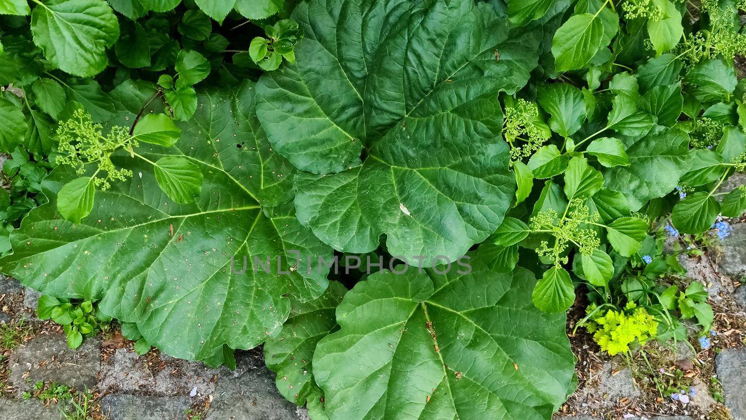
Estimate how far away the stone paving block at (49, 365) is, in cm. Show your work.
Edge pixels: (9, 363), (100, 359)
Actual size ~ 34.7 cm
Size in the image = sqrt((100 - 9)**2 + (363 - 359)**2) = 91 px
Focal length ~ 590 px
Depth = focal length * actual size / size in the image = 590 * 34.7 / 91 = 225.0 cm
